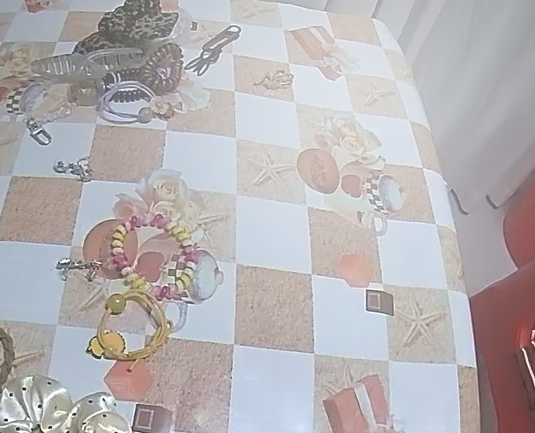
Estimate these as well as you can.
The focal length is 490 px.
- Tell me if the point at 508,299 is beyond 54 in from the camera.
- nope
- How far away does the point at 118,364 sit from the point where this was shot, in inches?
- Approximately 12.5 in.
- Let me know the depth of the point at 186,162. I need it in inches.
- That's 17.0 in.
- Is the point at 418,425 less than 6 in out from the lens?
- nope
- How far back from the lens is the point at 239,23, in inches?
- 22.7 in or so.
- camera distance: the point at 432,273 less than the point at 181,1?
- yep
